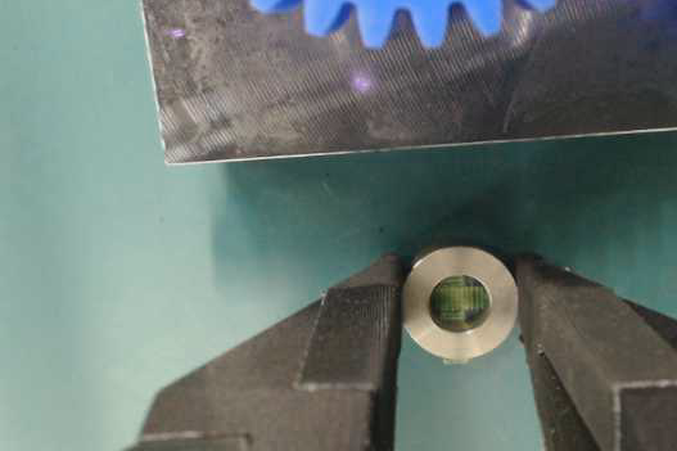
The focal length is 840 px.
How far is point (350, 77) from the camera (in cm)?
13.6
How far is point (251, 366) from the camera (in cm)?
10.1
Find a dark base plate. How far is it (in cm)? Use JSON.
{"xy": [387, 91], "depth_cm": 13.6}
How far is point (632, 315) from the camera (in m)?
0.120
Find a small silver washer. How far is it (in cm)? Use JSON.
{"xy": [461, 303], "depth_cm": 17.4}
